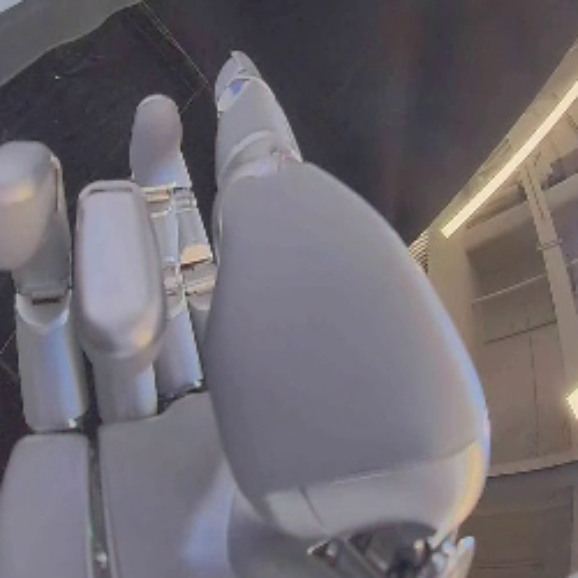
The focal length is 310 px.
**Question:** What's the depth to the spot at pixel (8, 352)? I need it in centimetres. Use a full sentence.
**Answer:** In camera coordinates, the spot at pixel (8, 352) has a depth of 52.1cm.

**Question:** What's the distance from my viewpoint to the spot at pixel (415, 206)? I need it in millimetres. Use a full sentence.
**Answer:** Along the camera's viewing axis, the spot at pixel (415, 206) is 1226mm out.

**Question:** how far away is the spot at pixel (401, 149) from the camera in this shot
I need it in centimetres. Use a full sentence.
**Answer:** The spot at pixel (401, 149) has a depth from the camera of 102.7cm.

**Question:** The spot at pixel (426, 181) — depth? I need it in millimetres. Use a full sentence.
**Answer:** The camera sees the spot at pixel (426, 181) at a depth of 1137mm.

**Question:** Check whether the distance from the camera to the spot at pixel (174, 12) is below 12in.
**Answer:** No.

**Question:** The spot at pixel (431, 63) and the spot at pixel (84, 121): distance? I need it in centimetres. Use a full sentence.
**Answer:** As the crow flies, the spot at pixel (431, 63) to the spot at pixel (84, 121) is 101.7cm.

